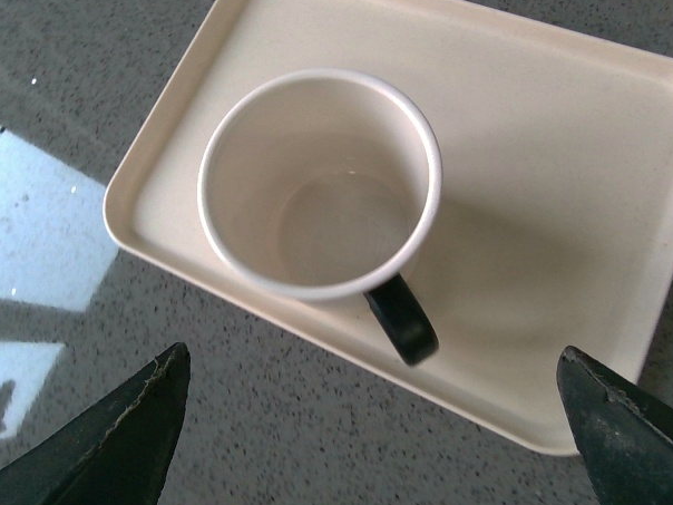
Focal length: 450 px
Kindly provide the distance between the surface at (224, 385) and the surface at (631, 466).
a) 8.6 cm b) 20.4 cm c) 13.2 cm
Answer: b) 20.4 cm
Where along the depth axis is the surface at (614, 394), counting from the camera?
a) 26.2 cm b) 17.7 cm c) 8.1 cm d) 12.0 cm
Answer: c) 8.1 cm
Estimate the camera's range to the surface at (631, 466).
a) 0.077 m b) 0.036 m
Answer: a) 0.077 m
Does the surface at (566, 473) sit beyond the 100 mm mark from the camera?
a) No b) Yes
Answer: b) Yes
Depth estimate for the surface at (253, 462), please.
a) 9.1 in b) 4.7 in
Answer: a) 9.1 in
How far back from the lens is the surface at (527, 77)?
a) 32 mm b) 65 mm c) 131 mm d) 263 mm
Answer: d) 263 mm
